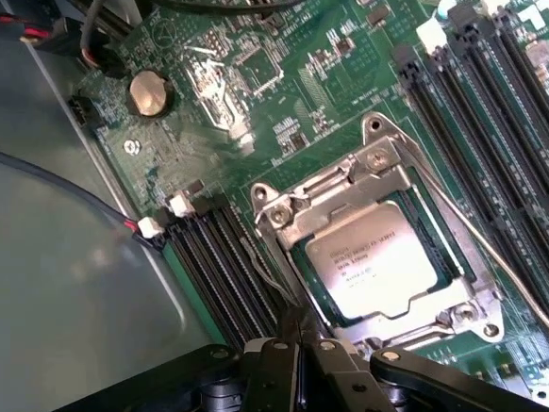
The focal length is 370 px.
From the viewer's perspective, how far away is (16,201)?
13.7 cm

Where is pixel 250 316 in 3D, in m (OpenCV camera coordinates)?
(-0.012, 0.053, 0.176)

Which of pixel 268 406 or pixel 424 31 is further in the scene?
pixel 424 31

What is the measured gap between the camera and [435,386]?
8.9 cm

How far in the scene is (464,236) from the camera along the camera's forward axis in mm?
144

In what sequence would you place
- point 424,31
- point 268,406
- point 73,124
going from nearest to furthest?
point 268,406 < point 424,31 < point 73,124

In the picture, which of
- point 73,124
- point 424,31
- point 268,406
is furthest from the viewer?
point 73,124

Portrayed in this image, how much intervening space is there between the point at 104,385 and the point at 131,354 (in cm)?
1.8

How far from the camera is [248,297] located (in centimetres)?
17.5

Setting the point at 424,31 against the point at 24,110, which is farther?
the point at 24,110

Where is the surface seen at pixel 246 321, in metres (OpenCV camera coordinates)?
(-0.013, 0.055, 0.177)

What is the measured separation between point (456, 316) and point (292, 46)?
0.126 meters

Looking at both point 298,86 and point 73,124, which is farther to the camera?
point 73,124

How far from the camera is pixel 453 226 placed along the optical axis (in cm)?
14.4

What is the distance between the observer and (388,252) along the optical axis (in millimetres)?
148

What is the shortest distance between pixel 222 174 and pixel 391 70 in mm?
83

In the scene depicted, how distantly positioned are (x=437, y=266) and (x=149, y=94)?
0.144m

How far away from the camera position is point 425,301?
0.147 meters

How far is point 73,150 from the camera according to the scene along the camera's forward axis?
0.574 feet

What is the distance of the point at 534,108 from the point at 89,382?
0.183 meters

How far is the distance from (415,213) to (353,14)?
80 mm

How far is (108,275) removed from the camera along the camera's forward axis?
0.158 meters

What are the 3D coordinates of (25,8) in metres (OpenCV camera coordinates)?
(-0.128, -0.102, 0.189)
